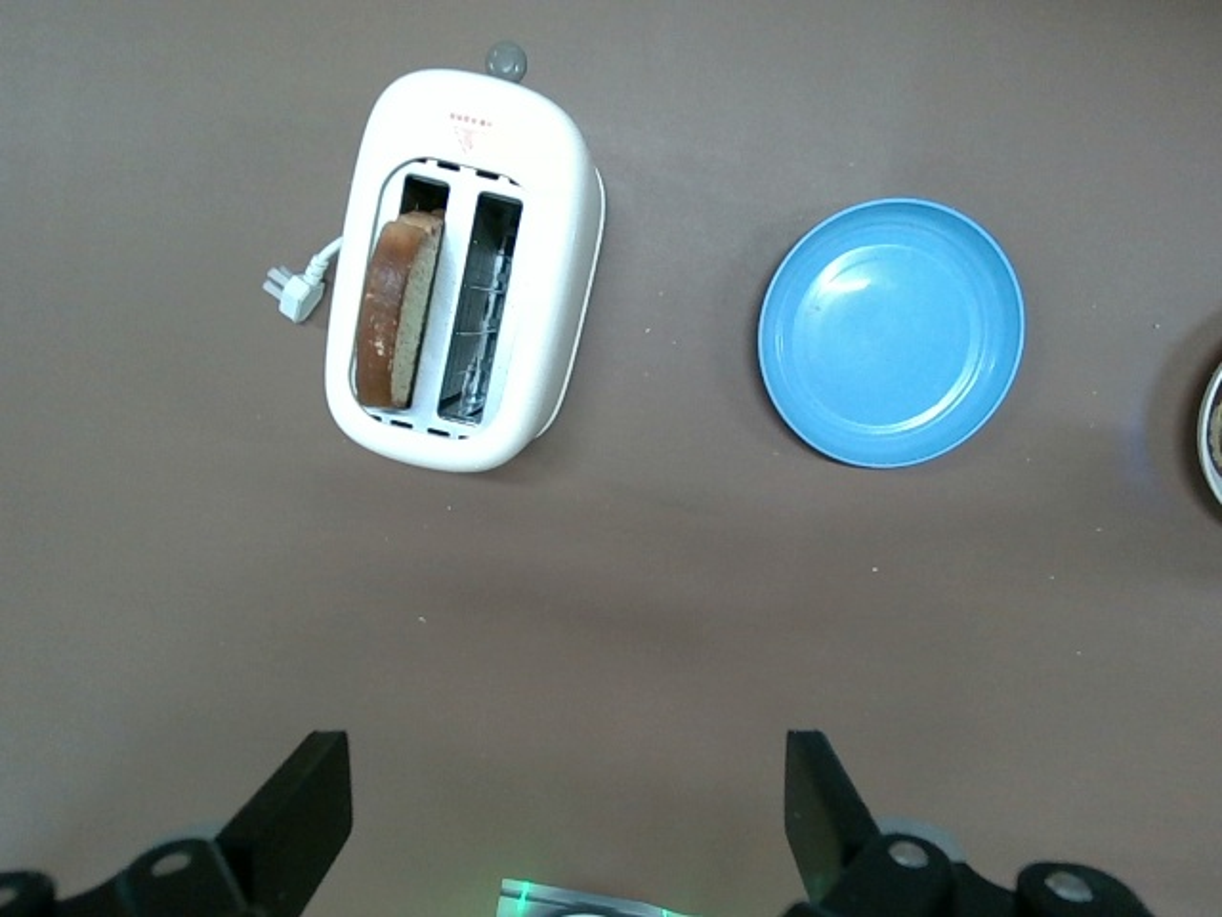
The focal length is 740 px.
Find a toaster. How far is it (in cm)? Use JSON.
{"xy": [464, 148], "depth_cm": 39.7}
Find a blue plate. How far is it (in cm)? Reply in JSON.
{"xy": [892, 306], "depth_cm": 55.7}
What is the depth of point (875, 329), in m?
0.561
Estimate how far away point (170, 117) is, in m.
0.549
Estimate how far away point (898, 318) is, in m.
0.558
